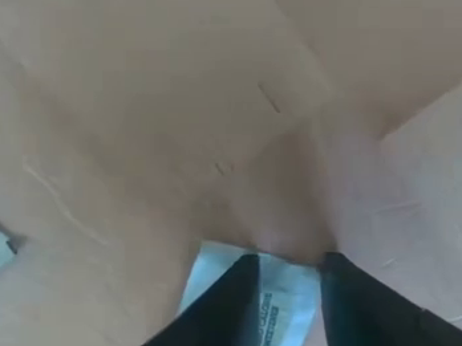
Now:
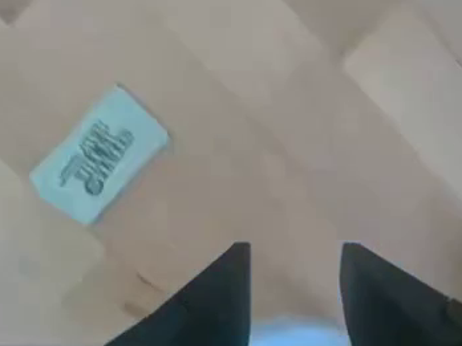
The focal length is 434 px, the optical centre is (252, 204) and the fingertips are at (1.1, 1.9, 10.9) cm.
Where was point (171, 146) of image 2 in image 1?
[22, 259]
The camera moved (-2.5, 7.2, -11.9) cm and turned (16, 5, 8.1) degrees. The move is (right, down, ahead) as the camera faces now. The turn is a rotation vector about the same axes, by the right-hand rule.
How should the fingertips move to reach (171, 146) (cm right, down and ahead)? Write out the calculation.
Same point in image 1: (22, 259)
Lens distortion: small
Without the rotation = (22, 259) rotated by (-16, -5, -8.1) degrees = (-33, 438)
Shift in y = 438 − 146 = 292 px
Pixels from centre = 438 − 204 = 234 px
Depth = (focal length × move down − pixels from centre × move ahead) / shift = (434 × 7.2 − 234 × (-11.9)) / 292 = (3124.8 − (-2784.6)) / 292 = 5909.4 / 292 = 20.2 cm
Right of the camera = (x − centre x) × depth / focal length = (171 − 252) × 20.2 / 434 = -3.8 cm
Down from the camera = (y − centre y) × depth / focal length = (146 − 204) × 20.2 / 434 = -2.7 cm
Offset = (right, down, depth) − fingertips = (-3.8, -2.7, 20.2) − (1.1, 1.9, 10.9) = (-4.9, -4.6, 9.3) cm
If I closed now, would that point be between the fingertips? no
